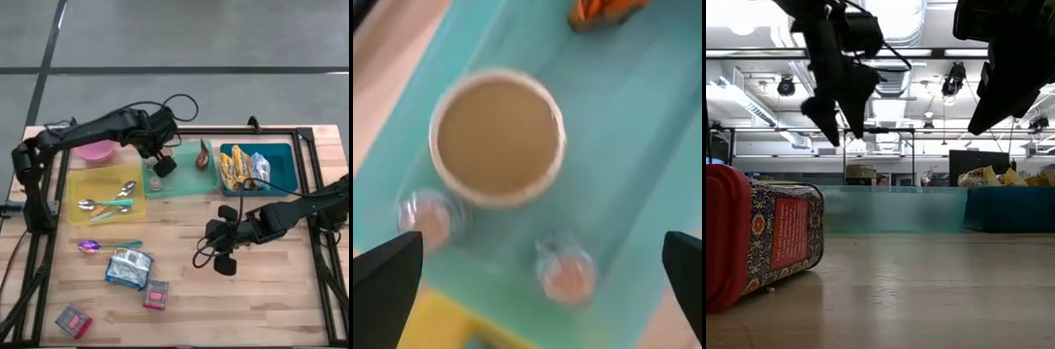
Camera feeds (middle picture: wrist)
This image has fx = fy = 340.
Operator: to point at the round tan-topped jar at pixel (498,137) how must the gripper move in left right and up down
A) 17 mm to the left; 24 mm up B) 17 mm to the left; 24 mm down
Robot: A
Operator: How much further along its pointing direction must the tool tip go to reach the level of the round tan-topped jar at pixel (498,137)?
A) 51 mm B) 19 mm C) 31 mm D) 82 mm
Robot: A
